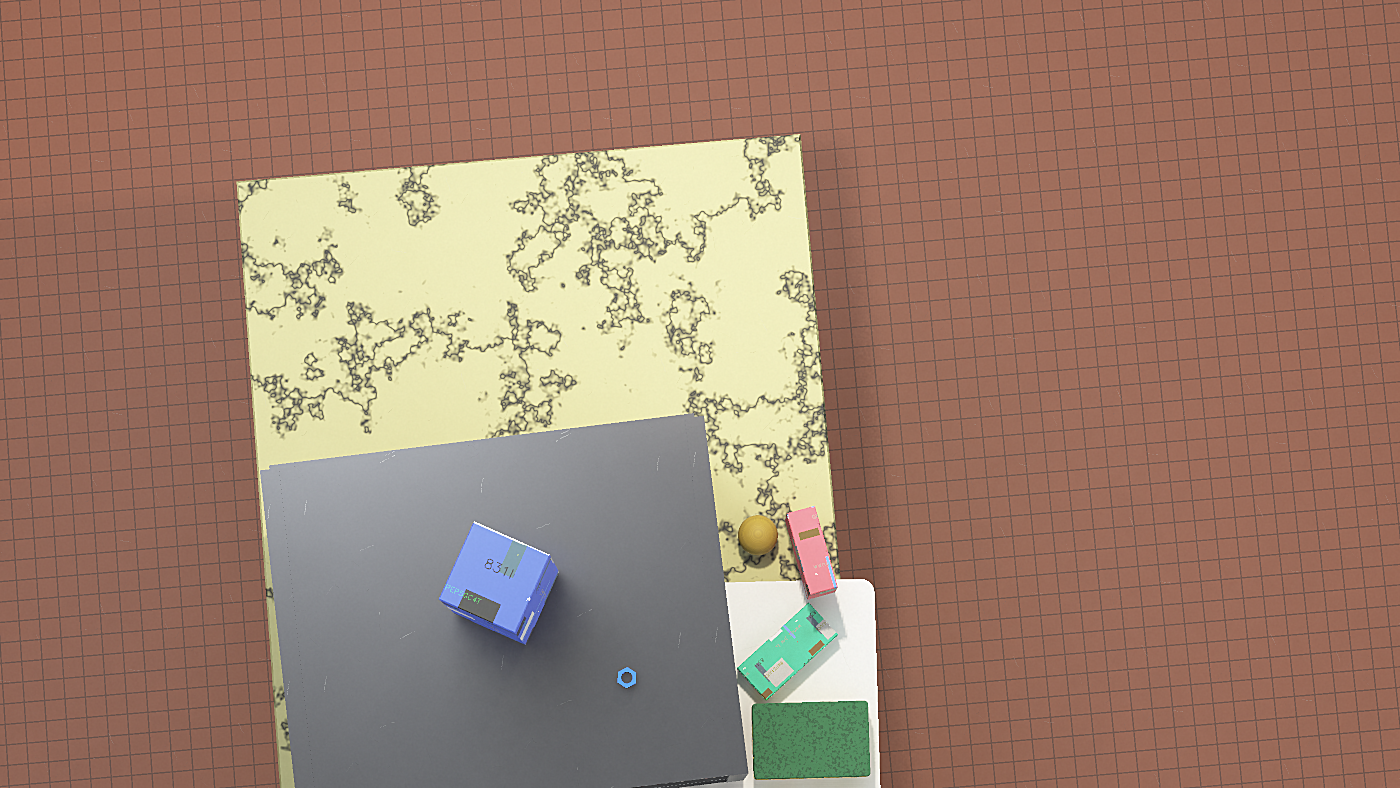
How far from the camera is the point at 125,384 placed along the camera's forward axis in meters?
4.581

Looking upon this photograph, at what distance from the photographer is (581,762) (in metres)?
3.283

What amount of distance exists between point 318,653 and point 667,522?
330 mm

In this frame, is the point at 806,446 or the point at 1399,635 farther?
the point at 1399,635

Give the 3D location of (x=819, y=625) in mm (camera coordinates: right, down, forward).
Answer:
(118, 229, 3681)

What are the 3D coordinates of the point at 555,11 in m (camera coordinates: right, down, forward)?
(-0.180, -0.476, 4.635)

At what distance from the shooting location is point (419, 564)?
330.3cm

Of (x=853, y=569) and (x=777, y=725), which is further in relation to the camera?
(x=853, y=569)

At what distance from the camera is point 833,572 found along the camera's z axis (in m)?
3.632

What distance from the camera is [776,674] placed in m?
3.675

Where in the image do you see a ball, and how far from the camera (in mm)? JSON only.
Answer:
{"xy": [757, 535], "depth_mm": 3673}

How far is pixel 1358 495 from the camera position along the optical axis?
4.564 metres

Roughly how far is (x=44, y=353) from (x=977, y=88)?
1198 mm

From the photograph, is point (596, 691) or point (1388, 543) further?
point (1388, 543)

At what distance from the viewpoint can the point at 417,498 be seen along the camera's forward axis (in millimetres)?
3310

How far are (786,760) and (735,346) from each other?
0.418m

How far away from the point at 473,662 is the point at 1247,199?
1651mm

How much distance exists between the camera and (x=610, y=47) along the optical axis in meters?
4.630
